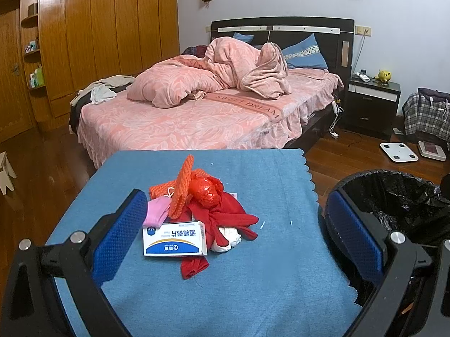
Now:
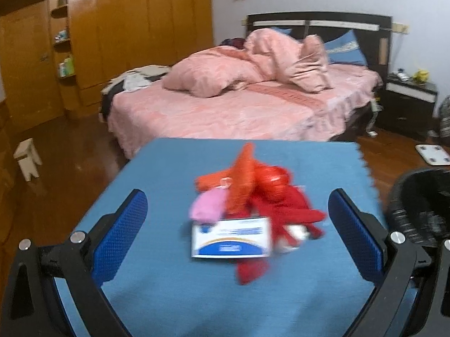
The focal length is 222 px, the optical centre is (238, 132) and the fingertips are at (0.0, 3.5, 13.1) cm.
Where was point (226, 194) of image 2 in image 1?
[170, 202]
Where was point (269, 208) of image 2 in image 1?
[204, 213]
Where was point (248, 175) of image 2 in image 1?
[185, 185]
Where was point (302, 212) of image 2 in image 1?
[235, 217]
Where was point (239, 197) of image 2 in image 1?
[178, 205]
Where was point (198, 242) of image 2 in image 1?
[147, 243]
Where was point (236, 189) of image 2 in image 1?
[176, 197]
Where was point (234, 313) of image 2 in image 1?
[178, 302]
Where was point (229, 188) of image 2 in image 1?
[171, 196]
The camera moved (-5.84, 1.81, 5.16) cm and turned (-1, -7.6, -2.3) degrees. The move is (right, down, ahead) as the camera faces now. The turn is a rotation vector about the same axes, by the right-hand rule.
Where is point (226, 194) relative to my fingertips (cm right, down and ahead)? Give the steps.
In image 1: (170, 202)
Lens distortion: too large to triangulate
Depth ≈ 32.1 cm
Right of the camera ≈ -1.7 cm
Down from the camera ≈ 9.3 cm
From the fingertips = (right, down, depth) - fingertips = (-1.7, 9.3, 32.1) - (0.0, 3.5, 13.1) = (-1.7, 5.8, 19.0) cm
Is that point where the fingertips would close? no
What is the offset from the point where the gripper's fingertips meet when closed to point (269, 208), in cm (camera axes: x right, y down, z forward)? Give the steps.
In image 1: (204, 213)
Lens distortion: too large to triangulate
Depth ≈ 30.6 cm
Right of the camera ≈ 4.5 cm
Down from the camera ≈ 11.0 cm
From the fingertips = (right, down, depth) - fingertips = (4.5, 11.0, 30.6) - (0.0, 3.5, 13.1) = (4.5, 7.5, 17.5) cm
Is that point where the fingertips would close? no
